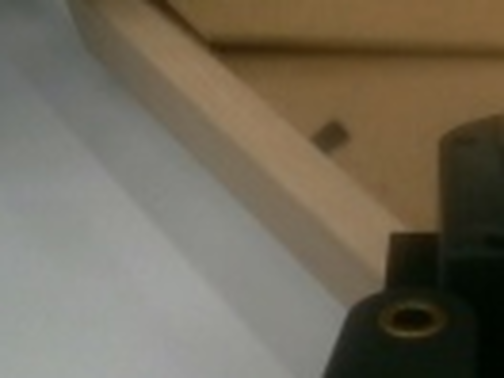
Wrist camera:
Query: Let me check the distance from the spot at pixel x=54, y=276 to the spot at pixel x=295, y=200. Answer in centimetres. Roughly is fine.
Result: Approximately 6 cm.
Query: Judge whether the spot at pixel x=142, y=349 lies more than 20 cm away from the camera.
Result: Nope.
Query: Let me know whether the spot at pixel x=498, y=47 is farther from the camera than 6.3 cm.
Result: Yep.
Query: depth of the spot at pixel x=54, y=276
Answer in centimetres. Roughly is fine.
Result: Approximately 17 cm.
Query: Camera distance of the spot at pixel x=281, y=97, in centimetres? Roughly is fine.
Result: Approximately 15 cm.
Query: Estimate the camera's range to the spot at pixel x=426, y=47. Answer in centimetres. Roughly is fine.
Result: Approximately 15 cm.
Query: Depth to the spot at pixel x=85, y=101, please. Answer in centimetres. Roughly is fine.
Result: Approximately 19 cm.
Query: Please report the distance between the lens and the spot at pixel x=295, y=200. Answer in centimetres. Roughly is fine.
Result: Approximately 13 cm.
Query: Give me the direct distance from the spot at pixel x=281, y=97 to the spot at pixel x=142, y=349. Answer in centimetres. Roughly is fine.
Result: Approximately 5 cm.
